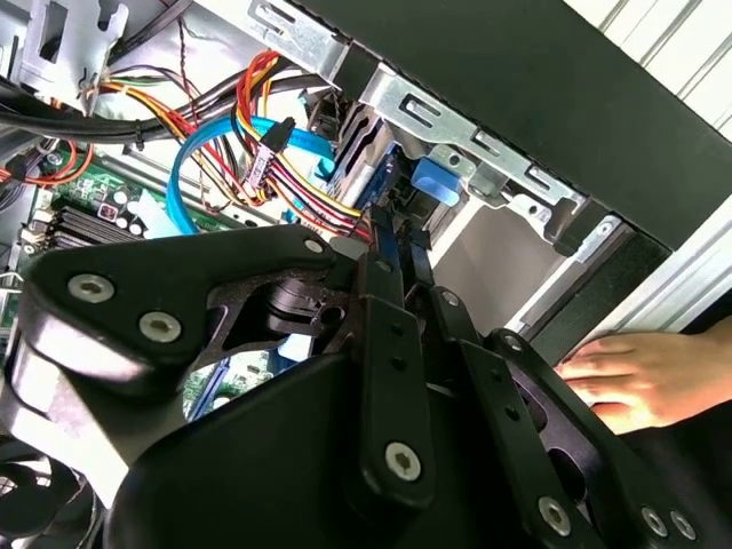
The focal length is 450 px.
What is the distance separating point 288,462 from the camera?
6.4 centimetres

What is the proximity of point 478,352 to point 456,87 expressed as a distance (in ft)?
0.244

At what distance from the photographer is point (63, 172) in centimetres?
26.5

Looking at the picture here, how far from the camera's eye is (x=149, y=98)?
21.8 centimetres

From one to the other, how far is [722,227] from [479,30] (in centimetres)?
35.3

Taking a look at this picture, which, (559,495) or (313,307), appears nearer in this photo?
(559,495)

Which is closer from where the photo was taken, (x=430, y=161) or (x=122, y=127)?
(x=430, y=161)

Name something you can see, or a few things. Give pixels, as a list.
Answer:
- disk [364, 143]

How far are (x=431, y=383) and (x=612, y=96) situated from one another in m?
0.100

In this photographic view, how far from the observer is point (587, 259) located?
164mm

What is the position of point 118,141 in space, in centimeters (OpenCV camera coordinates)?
(-12.7, -6.7, 23.1)

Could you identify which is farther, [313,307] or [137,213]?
[137,213]

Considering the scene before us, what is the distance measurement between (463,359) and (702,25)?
12.48 inches

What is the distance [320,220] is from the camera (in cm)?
16.5

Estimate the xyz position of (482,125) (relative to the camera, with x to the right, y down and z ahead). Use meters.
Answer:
(0.035, -0.043, 0.133)

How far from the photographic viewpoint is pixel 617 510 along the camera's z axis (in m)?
0.081

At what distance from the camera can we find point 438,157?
5.93 inches

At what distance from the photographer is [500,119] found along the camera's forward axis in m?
0.131
